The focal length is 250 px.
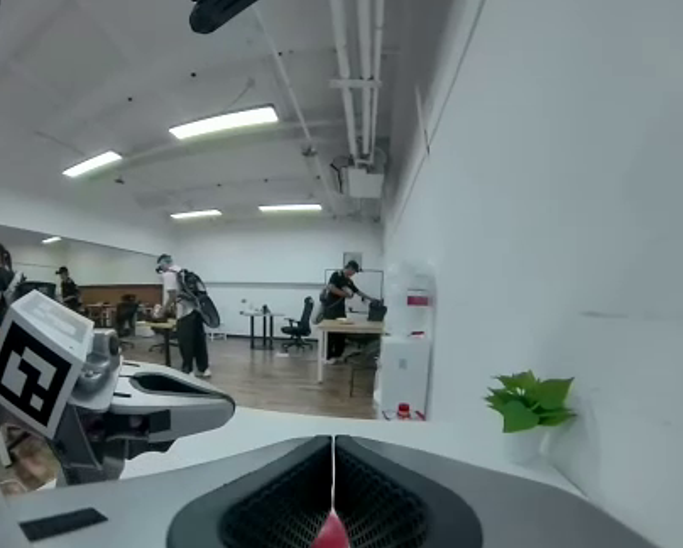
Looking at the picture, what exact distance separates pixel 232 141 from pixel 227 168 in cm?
75.7

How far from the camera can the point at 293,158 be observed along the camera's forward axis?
390.0cm

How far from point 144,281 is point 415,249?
541.0 cm

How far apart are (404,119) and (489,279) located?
2.246 meters

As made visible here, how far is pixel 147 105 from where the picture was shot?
8.389ft

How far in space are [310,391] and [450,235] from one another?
7.290ft

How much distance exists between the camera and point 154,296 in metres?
4.722

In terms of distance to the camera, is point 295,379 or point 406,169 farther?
point 295,379

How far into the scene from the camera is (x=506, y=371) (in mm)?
611

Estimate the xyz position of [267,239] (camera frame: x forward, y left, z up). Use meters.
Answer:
(4.761, 1.385, 0.670)

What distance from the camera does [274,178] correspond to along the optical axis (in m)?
4.466

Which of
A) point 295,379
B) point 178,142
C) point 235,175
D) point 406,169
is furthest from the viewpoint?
point 235,175

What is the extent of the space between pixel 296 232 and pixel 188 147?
2301 mm

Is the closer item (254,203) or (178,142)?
(178,142)

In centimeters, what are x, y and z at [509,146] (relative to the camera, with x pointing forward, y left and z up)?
(65.5, -49.3, 39.4)

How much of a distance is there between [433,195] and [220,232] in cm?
443.4

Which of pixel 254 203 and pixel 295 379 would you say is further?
pixel 254 203

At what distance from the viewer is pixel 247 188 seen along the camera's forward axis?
15.812ft

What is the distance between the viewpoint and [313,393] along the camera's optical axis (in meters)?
2.581

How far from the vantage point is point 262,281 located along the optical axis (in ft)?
15.322

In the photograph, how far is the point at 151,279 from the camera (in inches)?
187.30

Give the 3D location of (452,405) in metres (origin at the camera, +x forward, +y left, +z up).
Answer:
(0.974, -0.491, -0.566)

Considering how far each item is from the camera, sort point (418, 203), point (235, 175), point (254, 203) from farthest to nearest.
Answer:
point (254, 203), point (235, 175), point (418, 203)
